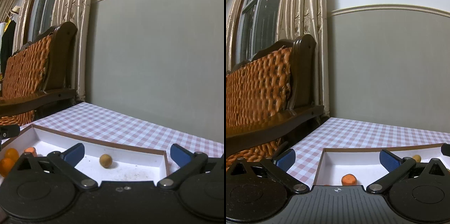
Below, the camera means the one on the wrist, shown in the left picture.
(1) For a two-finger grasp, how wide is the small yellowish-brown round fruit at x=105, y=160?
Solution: 2.5 centimetres or so.
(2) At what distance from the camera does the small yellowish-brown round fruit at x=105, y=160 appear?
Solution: Maybe 23.8 centimetres.
